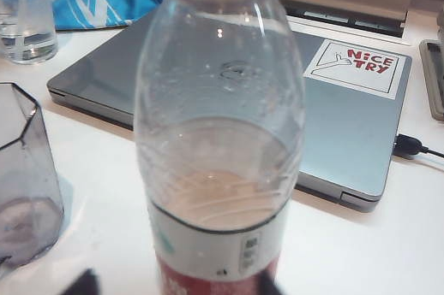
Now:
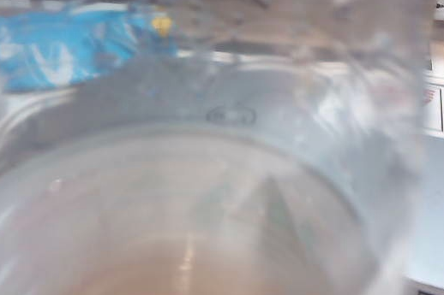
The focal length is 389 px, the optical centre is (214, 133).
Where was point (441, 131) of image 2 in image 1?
[386, 92]
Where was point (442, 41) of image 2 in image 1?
[419, 9]
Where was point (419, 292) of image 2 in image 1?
[342, 192]
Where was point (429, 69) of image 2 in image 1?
[399, 37]
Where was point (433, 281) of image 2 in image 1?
[350, 186]
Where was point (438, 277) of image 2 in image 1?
[354, 184]
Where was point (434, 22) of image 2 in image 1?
out of view
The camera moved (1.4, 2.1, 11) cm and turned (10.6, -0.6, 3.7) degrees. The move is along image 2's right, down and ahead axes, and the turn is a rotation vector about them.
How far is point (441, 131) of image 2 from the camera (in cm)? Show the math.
Same point in image 1: (386, 92)
Lens distortion: small
Corrected for the turn = (386, 92) rotated by (-10.6, 0.6, -3.7) degrees = (389, 153)
Disparity in x = 389 - 441 = -52 px
Pixels from centre = 389 - 214 = 175 px
Depth = (focal length · move right - pixels from centre · move ahead) / disparity = (389 · 1.4 - 175 · 11) / (-52) = (544.6 - 1925) / (-52) = -1380.4 / (-52) = 26.5 cm
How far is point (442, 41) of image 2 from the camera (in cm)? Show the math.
Same point in image 1: (419, 9)
Lens distortion: small
Corrected for the turn = (419, 9) rotated by (-10.6, 0.6, -3.7) degrees = (409, 72)
Disparity in x = 409 - 442 = -33 px
Pixels from centre = 409 - 214 = 195 px
Depth = (focal length · move right - pixels from centre · move ahead) / disparity = (389 · 1.4 - 195 · 11) / (-33) = (544.6 - 2145) / (-33) = -1600.4 / (-33) = 48.5 cm
